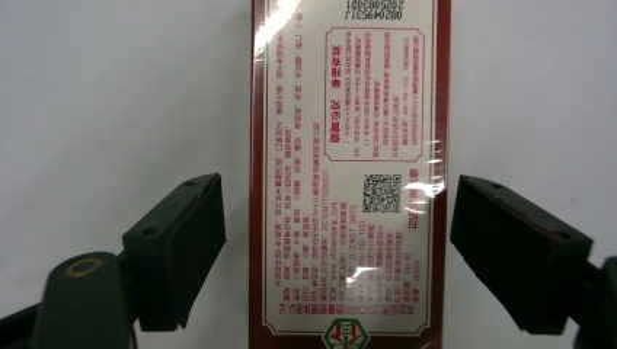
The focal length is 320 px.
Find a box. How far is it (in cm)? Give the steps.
Pixel: (349, 175)
Edge pixels: (252, 173), (446, 175)
Size in pixels = sqrt((446 - 252)^2 + (175 - 173)^2) = 194 px
Real size: about 6.4 cm
Distance from the camera = focal length * real size / size in pixels = 320 * 6.4 / 194 = 10.6 cm
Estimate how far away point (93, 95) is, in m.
0.137
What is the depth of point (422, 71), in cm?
11.3
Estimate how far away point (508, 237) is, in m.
0.077
